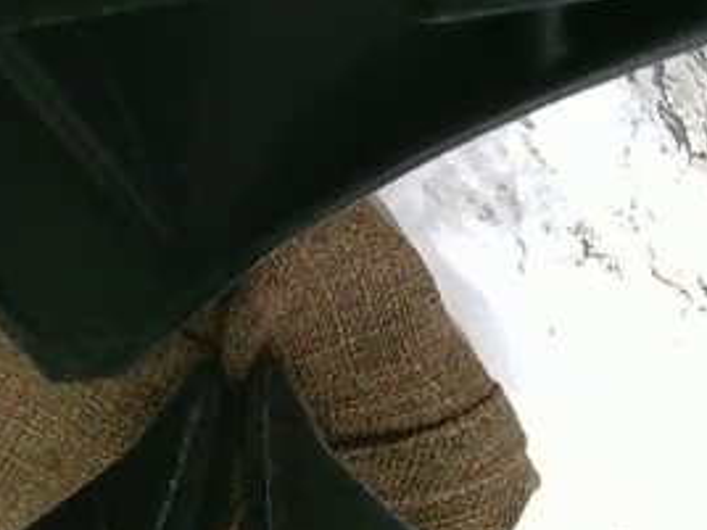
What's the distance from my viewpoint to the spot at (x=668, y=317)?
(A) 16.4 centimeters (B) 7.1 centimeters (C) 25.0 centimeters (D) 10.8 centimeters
A
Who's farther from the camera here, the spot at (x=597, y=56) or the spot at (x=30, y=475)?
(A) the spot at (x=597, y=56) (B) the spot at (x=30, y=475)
B
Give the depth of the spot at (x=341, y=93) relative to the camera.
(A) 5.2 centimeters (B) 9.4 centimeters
B
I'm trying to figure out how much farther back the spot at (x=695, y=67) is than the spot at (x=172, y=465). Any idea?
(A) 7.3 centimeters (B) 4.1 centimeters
B
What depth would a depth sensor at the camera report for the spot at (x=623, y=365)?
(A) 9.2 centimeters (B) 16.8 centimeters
B
